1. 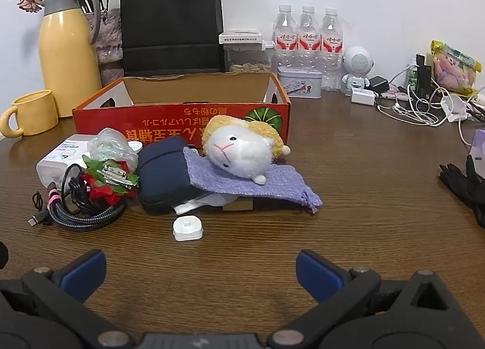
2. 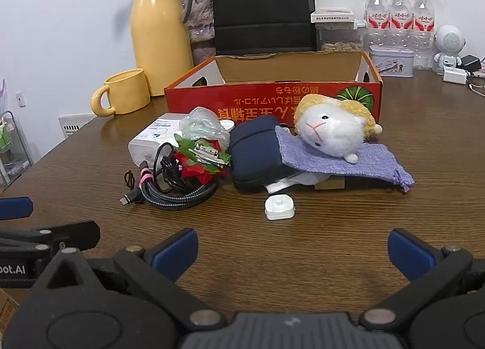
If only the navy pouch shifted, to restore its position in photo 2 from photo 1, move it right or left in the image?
right
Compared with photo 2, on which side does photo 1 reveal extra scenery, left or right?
right
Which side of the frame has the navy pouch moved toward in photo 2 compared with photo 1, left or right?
right
